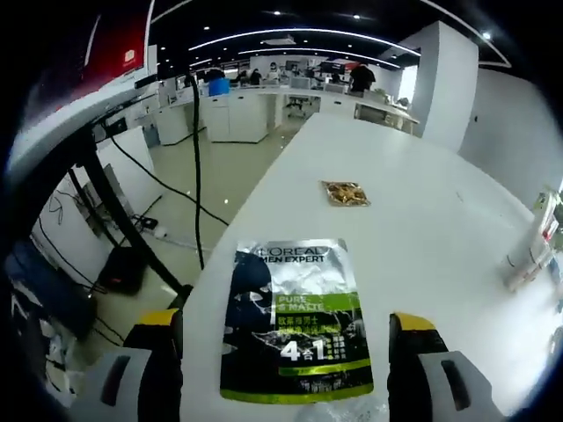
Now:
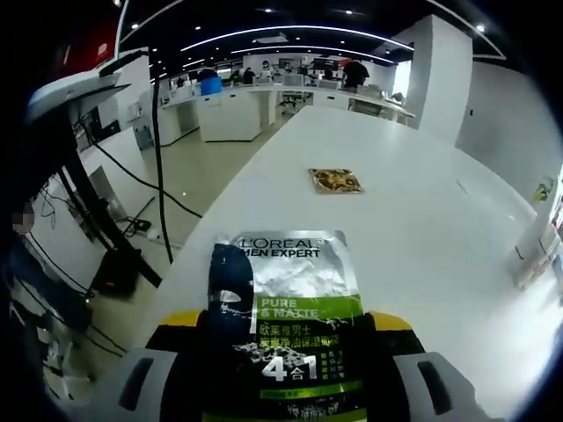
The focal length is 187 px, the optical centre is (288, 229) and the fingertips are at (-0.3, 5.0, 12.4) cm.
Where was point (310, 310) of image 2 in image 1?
[317, 304]
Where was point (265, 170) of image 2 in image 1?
[281, 182]
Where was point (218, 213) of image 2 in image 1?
[242, 222]
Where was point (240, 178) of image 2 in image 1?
[259, 190]
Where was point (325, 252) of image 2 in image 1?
[329, 258]
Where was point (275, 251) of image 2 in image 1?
[288, 258]
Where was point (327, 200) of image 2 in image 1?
[338, 212]
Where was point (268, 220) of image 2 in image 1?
[285, 230]
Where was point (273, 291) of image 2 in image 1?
[287, 290]
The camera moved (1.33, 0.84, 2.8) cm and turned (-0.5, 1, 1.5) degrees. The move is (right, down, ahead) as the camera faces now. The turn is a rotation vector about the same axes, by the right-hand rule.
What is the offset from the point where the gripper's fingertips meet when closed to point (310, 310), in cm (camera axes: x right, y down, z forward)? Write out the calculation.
In image 1: (317, 304)
Lens distortion: too large to triangulate
Depth ≈ 12.3 cm
Right of the camera ≈ 1.6 cm
Down from the camera ≈ 5.7 cm
Offset = (right, down, depth) - fingertips = (1.6, 5.7, 12.3) - (-0.3, 5.0, 12.4) = (1.9, 0.7, -0.1) cm
Between the fingers? yes
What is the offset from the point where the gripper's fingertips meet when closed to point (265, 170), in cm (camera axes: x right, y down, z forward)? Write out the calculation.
In image 1: (281, 182)
Lens distortion: small
With the camera's turn undone = (281, 182) rotated by (0.5, -1, -1.5) degrees = (276, 180)
Parallax in x = 276 - 265 = 11 px
Pixels from centre = 276 - 288 = -12 px
Depth = (focal length · move right - pixels from centre · move ahead) / parallax = (187 · 1.33 - (-12) · 2.8) / 11 = (248.71 - (-33.6)) / 11 = 282.31 / 11 = 25.7 cm
Right of the camera ≈ -3.3 cm
Down from the camera ≈ -8.5 cm
Offset = (right, down, depth) - fingertips = (-3.3, -8.5, 25.7) - (-0.3, 5.0, 12.4) = (-3.0, -13.5, 13.3) cm
Between the fingers? no
